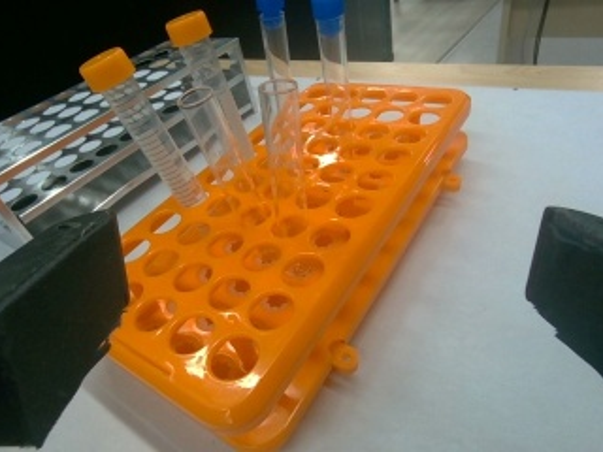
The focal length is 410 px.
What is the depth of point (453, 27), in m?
2.542
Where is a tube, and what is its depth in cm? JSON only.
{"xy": [108, 70], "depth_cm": 17.3}
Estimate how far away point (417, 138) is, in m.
0.237
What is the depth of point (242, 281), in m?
0.175
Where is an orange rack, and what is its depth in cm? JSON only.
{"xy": [257, 283], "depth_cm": 16.9}
